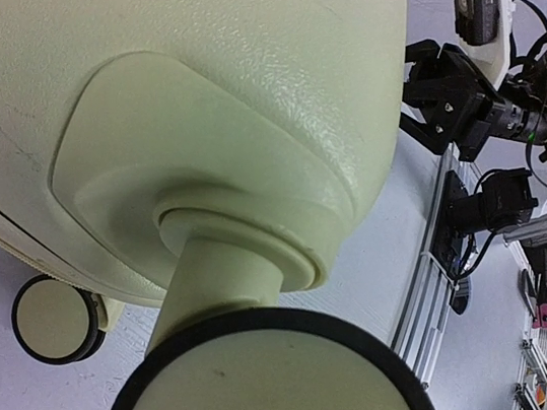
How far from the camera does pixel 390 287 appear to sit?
1.364 feet

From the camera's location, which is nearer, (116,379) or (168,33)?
(168,33)

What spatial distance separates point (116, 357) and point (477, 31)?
35.4cm

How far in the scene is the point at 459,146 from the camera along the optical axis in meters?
0.25

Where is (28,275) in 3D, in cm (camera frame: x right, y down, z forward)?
(-17.4, 5.1, 20.2)

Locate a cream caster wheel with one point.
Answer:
[272, 387]

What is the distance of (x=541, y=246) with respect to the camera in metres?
1.40

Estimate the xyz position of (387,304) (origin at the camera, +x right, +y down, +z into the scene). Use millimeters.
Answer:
(141, 125, 405)

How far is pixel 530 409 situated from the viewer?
57.7cm

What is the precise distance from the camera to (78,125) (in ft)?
0.26

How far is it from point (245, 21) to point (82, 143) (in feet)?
0.17

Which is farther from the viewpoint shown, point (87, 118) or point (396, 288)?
point (396, 288)

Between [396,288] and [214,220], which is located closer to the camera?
[214,220]

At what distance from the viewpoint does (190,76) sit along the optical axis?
0.235 feet

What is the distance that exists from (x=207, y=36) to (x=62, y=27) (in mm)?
36

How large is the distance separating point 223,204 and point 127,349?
0.21 metres

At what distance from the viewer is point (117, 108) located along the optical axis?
7.5 cm

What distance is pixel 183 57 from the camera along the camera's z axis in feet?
0.23
